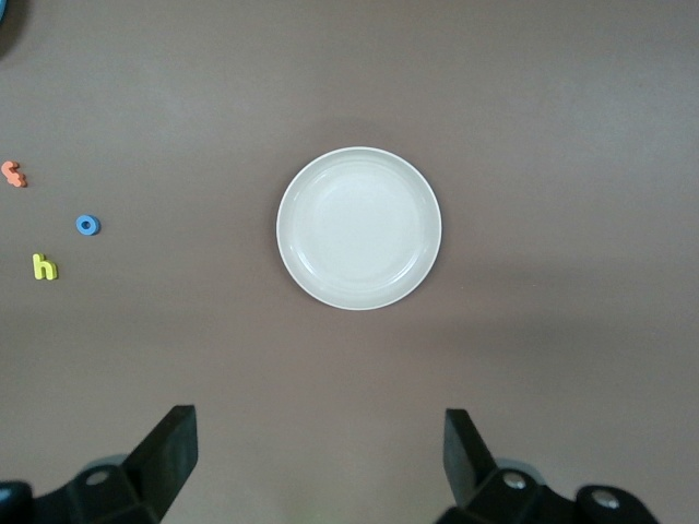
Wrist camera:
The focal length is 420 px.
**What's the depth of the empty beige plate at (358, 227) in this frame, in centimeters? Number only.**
52.8

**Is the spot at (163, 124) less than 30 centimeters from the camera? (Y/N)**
N

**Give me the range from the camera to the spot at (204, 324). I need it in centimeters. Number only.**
56.5

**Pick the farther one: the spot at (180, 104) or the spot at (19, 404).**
spot at (19, 404)

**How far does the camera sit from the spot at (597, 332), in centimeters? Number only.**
55.9

